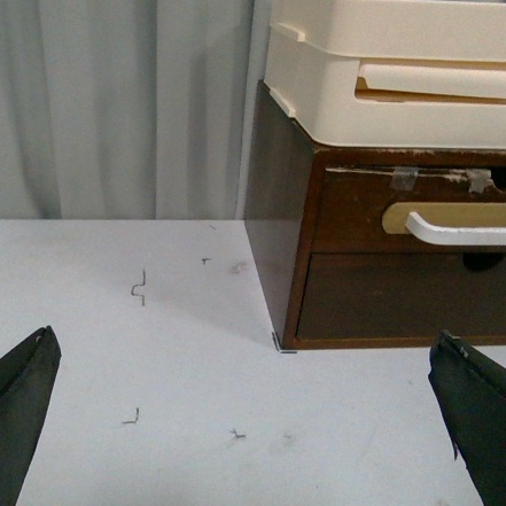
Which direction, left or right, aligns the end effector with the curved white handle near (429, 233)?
The curved white handle near (429, 233)? right.
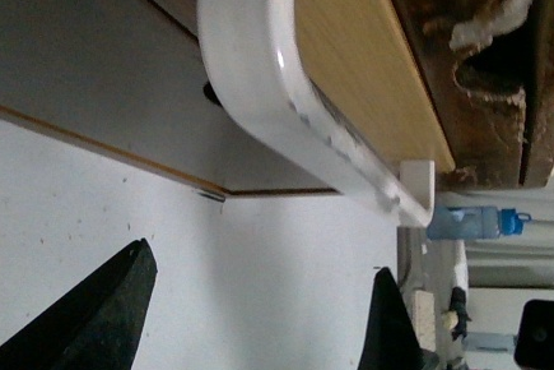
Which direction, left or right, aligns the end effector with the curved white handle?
The curved white handle? left.
